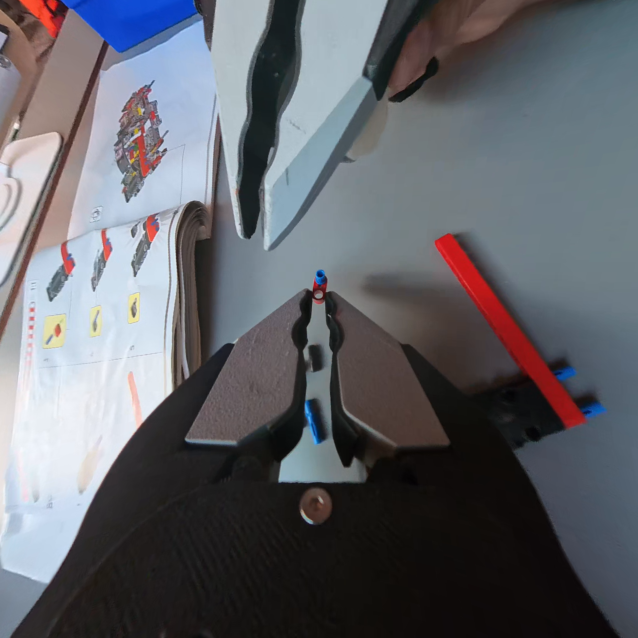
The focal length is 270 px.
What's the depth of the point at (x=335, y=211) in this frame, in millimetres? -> 181
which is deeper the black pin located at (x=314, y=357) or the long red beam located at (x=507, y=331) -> black pin
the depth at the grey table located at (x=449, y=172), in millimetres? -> 159
